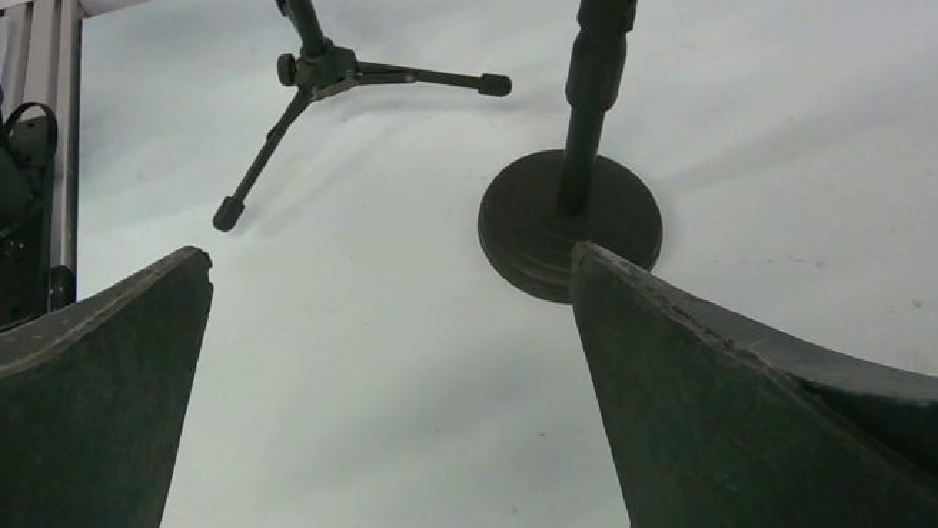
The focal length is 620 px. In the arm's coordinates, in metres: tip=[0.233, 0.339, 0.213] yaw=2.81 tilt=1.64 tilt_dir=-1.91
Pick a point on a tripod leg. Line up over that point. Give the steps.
Tripod leg: at (232, 206)
Where the gripper would land: (434, 504)
Offset right in the image ≈ -0.119 m
Offset up in the image ≈ 0.167 m
Image right, in the arm's axes = (cos(yaw), sin(yaw)) = (cos(2.81), sin(2.81)) = (-0.946, 0.326)
Image up, in the arm's axes = (-sin(yaw), cos(yaw)) = (-0.326, -0.946)
Move = offset right × image right + offset up × image up = -0.119 × (-0.946, 0.326) + 0.167 × (-0.326, -0.946) = (0.058, -0.197) m
Goal = tip + move = (0.233, 0.339) + (0.058, -0.197) = (0.291, 0.142) m
Length of the move = √(0.058² + (-0.197)²) = 0.205 m
Lined up to begin with (within 0.02 m)? 0.205 ≥ 0.02, so no
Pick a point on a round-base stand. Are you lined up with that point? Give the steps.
Round-base stand: at (531, 235)
Where the gripper would land: (434, 504)
Offset right in the image ≈ 0.065 m
Offset up in the image ≈ 0.141 m
Image right, in the arm's axes = (cos(yaw), sin(yaw)) = (cos(2.81), sin(2.81)) = (-0.946, 0.326)
Image up, in the arm's axes = (-sin(yaw), cos(yaw)) = (-0.326, -0.946)
Move = offset right × image right + offset up × image up = 0.065 × (-0.946, 0.326) + 0.141 × (-0.326, -0.946) = (-0.107, -0.112) m
Goal = tip + move = (0.233, 0.339) + (-0.107, -0.112) = (0.126, 0.227) m
Length of the move = √((-0.107)² + (-0.112)²) = 0.155 m
Lined up (within 0.02 m)? 0.155 ≥ 0.02, so no
